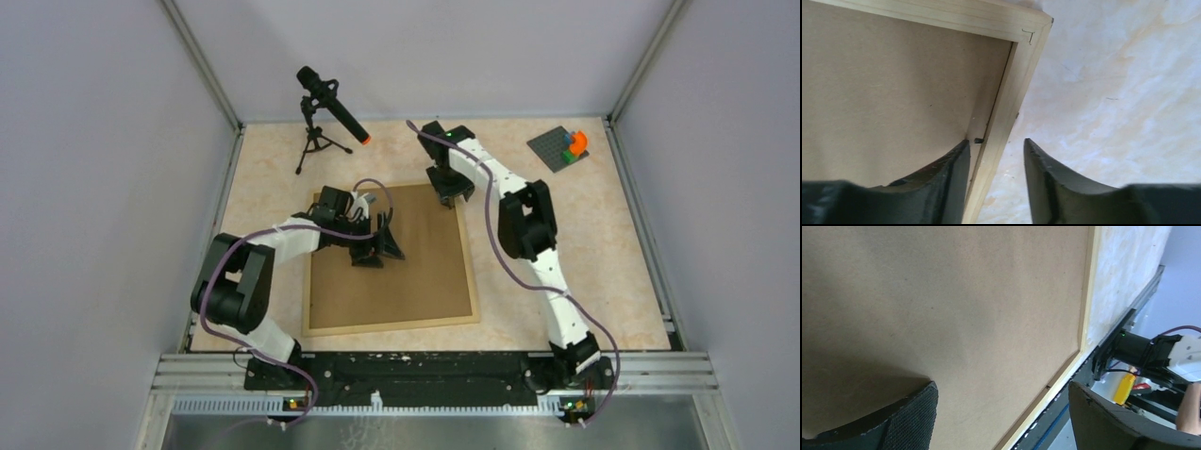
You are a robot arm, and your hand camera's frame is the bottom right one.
- fingertips to the board at <927, 292> under 3.7 centimetres?
= No.
